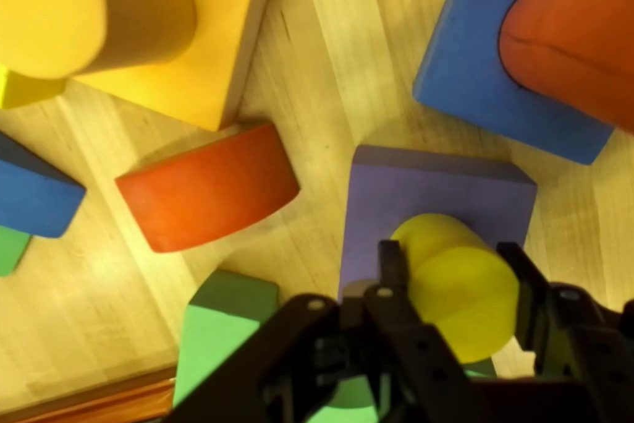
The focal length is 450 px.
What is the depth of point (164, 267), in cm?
24.8
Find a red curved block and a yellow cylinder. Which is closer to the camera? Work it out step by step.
Red curved block: at (199, 195), depth ≈ 18.9 cm
Yellow cylinder: at (463, 286), depth ≈ 14.3 cm
Depths: 14.3 < 18.9
Closer to the camera: yellow cylinder
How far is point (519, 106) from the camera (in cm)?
17.1
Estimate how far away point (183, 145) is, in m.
0.222
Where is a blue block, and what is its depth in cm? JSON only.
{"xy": [466, 87], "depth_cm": 17.0}
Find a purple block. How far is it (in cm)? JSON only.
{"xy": [408, 183], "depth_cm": 18.7}
